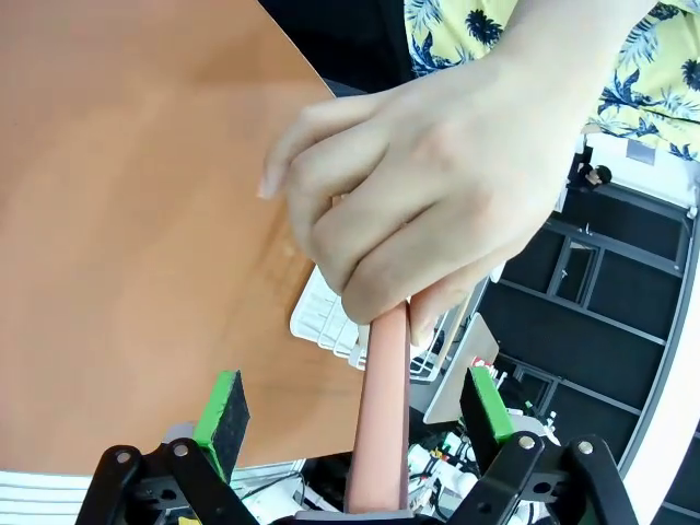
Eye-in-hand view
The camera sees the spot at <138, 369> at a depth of 40.6 cm.
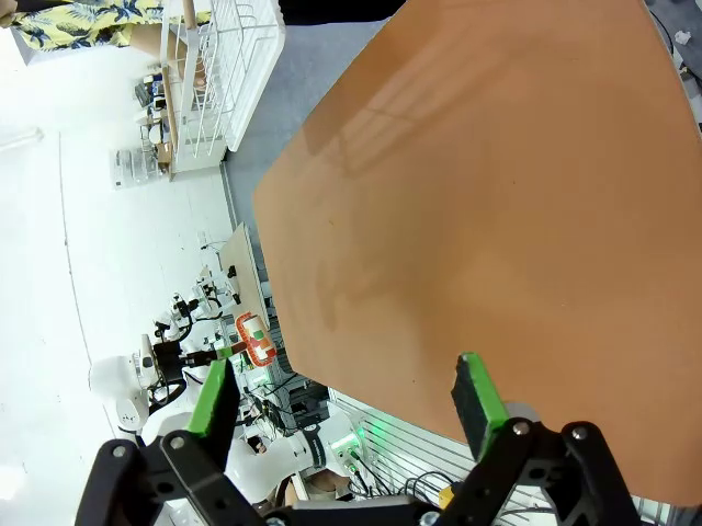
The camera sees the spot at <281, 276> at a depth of 113.2 cm.
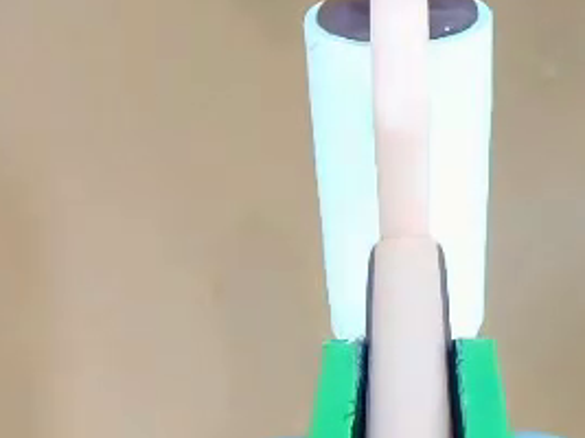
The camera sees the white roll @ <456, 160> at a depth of 18.8 cm.
